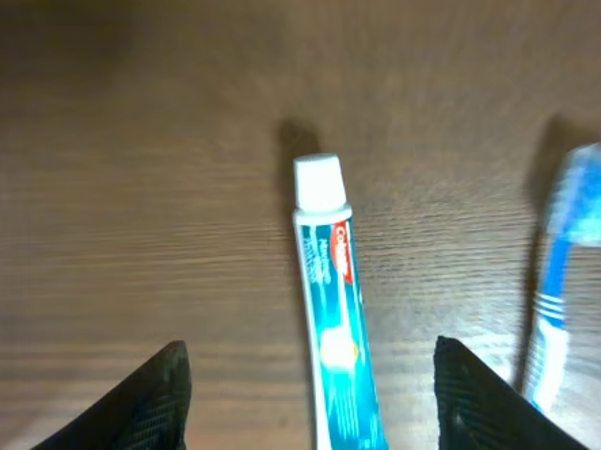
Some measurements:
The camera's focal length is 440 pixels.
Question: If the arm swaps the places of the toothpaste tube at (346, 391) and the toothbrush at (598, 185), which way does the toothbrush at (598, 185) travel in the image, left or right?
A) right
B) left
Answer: B) left

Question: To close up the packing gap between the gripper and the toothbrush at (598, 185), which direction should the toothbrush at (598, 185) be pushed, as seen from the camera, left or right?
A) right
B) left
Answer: B) left

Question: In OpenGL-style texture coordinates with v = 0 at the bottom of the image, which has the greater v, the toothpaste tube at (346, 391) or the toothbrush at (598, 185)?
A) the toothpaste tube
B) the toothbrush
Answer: B) the toothbrush

